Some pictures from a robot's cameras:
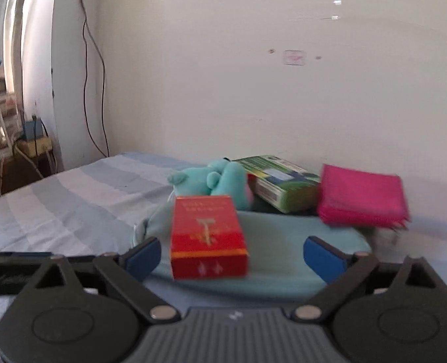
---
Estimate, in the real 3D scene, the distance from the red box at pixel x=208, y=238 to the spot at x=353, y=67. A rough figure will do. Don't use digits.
Thirty-one centimetres
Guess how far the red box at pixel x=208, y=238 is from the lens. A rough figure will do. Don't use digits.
Eighteen centimetres
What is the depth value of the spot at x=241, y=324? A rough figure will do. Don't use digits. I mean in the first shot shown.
Five centimetres
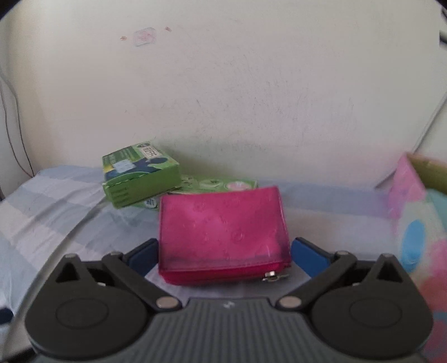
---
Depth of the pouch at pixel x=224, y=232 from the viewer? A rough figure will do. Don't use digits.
Thirteen centimetres
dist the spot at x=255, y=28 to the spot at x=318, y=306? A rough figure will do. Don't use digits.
Twenty-six centimetres
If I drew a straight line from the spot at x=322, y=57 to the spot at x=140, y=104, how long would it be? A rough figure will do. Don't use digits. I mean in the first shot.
Forty-two centimetres
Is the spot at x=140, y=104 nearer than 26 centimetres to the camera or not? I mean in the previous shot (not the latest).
Nope
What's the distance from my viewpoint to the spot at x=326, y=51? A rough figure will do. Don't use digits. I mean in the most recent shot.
Eighteen centimetres
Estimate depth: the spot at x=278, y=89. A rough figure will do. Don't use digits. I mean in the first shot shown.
Thirty-seven centimetres
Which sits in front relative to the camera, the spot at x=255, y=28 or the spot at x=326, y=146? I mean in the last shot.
The spot at x=255, y=28
